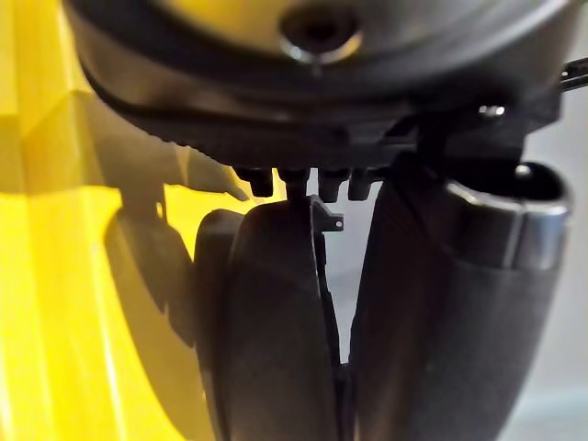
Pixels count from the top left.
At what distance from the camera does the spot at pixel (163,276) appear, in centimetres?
7.8 cm
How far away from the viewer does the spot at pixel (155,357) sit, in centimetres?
7.1 cm
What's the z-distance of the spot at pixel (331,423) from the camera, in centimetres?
8.1 cm
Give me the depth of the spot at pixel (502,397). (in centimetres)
5.7 cm
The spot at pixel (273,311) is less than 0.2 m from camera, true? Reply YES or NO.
YES
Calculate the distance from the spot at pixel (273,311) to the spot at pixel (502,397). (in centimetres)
5.9 cm
